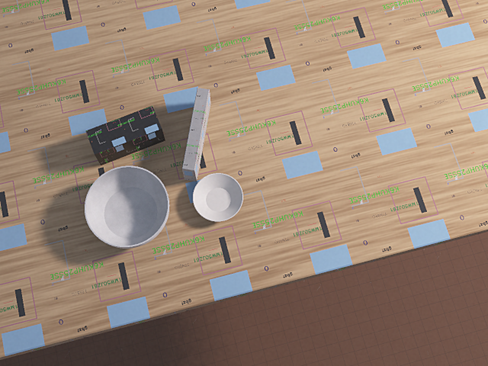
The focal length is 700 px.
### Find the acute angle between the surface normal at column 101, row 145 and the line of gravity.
About 0°

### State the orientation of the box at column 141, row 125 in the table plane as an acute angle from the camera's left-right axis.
About 23°

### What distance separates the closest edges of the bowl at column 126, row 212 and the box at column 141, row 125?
About 1.2 in

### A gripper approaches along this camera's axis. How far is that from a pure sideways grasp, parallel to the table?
About 72°

